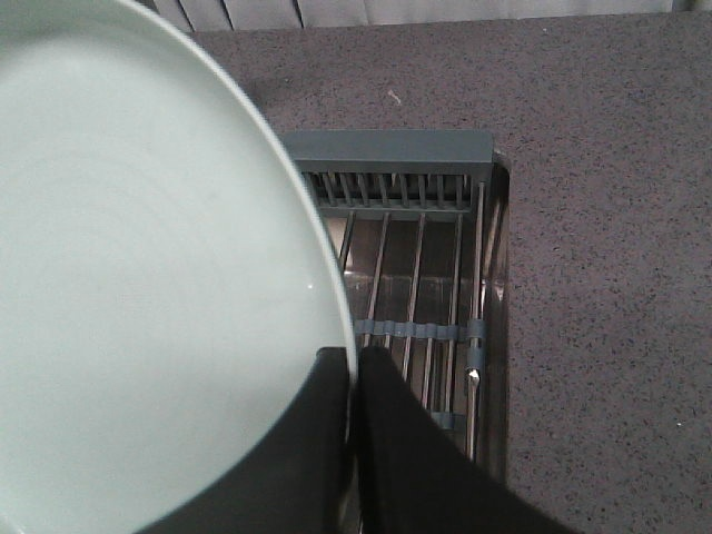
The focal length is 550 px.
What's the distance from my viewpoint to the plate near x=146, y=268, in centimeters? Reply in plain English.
The z-distance from the camera to the plate near x=146, y=268 is 16.3 centimeters.
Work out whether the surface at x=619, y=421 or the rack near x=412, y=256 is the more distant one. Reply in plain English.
Between the surface at x=619, y=421 and the rack near x=412, y=256, the more distant from the lens is the rack near x=412, y=256.
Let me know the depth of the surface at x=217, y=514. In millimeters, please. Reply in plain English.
The z-distance from the camera to the surface at x=217, y=514 is 61 millimeters.
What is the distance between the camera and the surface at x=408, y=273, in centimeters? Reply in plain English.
The surface at x=408, y=273 lies at roughly 49.7 centimeters from the camera.
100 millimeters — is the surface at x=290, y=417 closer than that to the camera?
yes
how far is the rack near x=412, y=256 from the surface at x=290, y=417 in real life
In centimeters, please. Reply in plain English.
Straight-line distance, the surface at x=290, y=417 to the rack near x=412, y=256: 42.4 centimeters.
